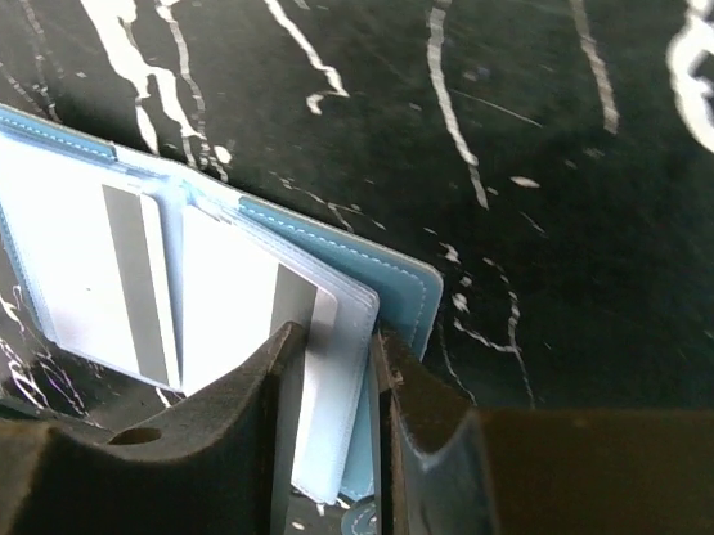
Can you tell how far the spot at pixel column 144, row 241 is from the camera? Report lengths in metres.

0.169 m

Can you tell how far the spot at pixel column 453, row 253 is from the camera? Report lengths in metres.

0.129 m

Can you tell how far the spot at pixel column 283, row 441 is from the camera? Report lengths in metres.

0.124 m

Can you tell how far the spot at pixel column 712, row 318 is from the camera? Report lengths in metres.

0.108 m

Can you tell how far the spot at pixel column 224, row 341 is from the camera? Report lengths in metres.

0.175 m

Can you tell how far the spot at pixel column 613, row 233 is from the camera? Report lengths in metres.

0.109 m

